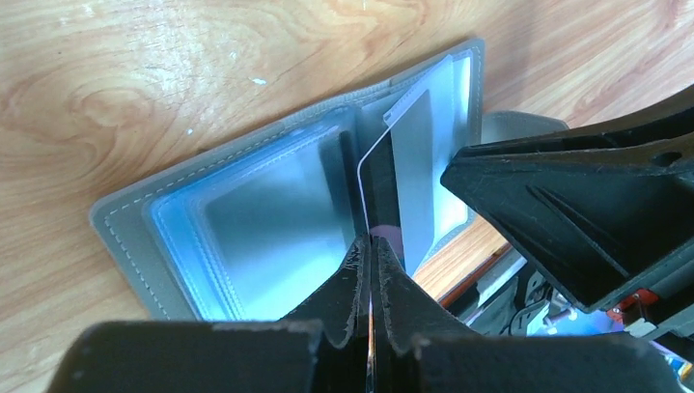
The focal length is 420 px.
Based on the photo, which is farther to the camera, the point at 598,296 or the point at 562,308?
the point at 562,308

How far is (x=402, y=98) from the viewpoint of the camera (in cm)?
15.3

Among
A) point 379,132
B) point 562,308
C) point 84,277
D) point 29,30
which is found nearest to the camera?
point 29,30

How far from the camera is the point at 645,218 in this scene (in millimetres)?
142

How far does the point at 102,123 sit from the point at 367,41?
3.37 inches

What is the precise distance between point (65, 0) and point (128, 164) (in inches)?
1.55

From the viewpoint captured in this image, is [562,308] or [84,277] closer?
[84,277]

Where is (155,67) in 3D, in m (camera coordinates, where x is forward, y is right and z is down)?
(0.108, -0.048, -0.033)

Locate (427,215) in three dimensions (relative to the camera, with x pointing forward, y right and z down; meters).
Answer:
(0.190, 0.037, 0.009)

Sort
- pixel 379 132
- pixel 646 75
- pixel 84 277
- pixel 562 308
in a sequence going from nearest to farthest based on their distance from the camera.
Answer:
pixel 84 277 < pixel 379 132 < pixel 646 75 < pixel 562 308

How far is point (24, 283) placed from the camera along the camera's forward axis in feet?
0.358

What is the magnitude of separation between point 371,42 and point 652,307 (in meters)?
0.144

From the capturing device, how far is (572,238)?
15.8 cm

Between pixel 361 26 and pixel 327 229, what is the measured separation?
72 millimetres

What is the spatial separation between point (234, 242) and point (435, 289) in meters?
0.150

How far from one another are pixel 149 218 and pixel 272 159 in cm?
3.8

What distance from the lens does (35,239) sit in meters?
0.107

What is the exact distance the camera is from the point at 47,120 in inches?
3.90

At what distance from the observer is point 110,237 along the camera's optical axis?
0.112 metres

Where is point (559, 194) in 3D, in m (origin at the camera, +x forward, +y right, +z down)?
(0.155, 0.082, -0.001)

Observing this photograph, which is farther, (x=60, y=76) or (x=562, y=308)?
(x=562, y=308)

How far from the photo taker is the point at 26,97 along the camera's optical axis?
9.5 cm

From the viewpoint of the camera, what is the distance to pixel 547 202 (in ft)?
0.513
